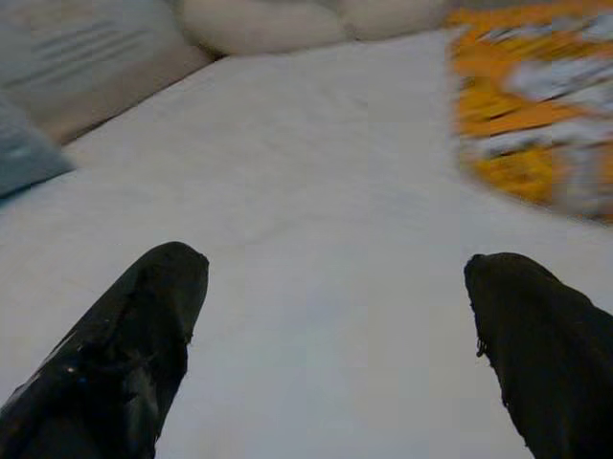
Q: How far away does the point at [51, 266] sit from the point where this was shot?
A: 429 millimetres
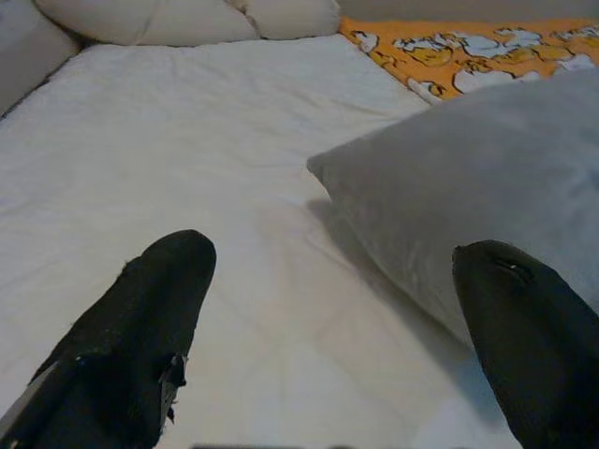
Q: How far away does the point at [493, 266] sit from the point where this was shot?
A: 84 millimetres
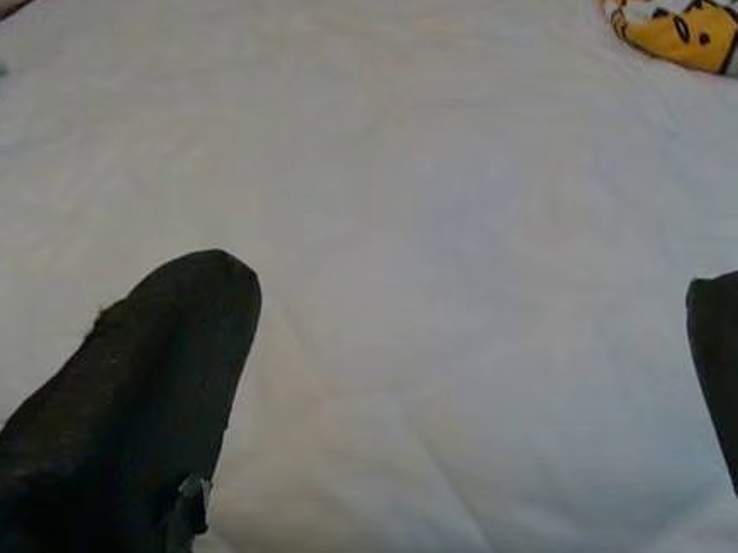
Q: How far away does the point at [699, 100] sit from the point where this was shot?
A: 470 millimetres
